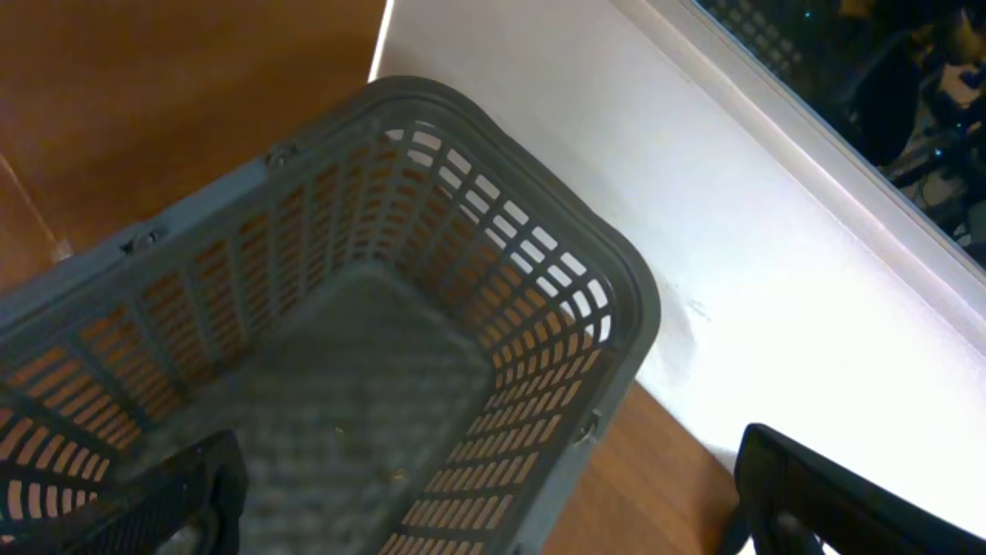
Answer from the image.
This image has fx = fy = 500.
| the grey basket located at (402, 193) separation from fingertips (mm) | 440 |
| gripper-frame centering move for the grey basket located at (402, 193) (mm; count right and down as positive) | [-94, 74] |
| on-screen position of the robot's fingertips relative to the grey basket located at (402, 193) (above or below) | below |
